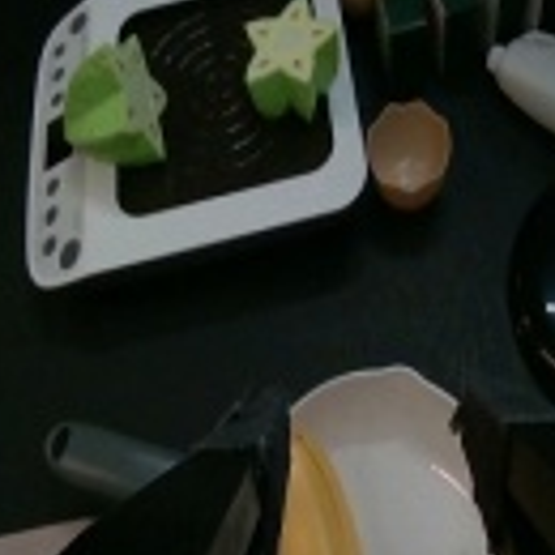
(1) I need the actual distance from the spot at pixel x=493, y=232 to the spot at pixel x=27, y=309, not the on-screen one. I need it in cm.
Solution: approx. 25.7 cm
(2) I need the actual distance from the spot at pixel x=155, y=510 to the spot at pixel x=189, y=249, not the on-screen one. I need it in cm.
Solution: approx. 25.3 cm
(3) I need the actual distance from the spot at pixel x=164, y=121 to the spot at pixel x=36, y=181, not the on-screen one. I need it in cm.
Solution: approx. 7.3 cm
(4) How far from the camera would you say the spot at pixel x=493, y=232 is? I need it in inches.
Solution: approx. 13.9 in
